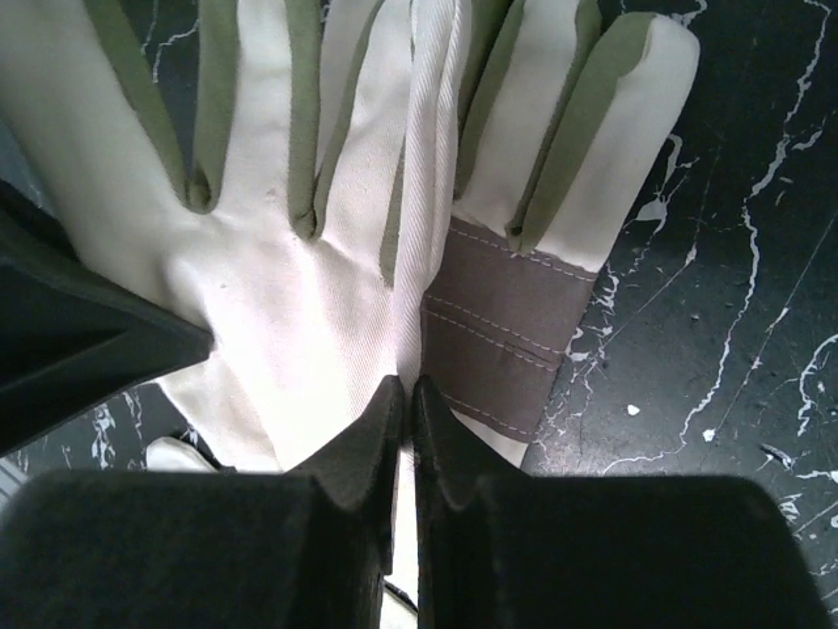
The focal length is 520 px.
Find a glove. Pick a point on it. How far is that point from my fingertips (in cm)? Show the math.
Where the fingertips would meet: pixel (411, 387), depth ≈ 14.9 cm
Glove: pixel (286, 248), depth ≈ 17.3 cm
Forward = object depth - fingertip depth = 17.3 - 14.9 = 2.4 cm
Right of the fingertips ≈ -4.3 cm
Down from the fingertips ≈ -4.4 cm
Straight-line distance = √(forward² + right² + down²) = √(2.4² + (-4.3)² + (-4.4)²) = 6.6 cm
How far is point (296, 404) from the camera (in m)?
0.186
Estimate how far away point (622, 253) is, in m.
0.184
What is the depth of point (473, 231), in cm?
19.7
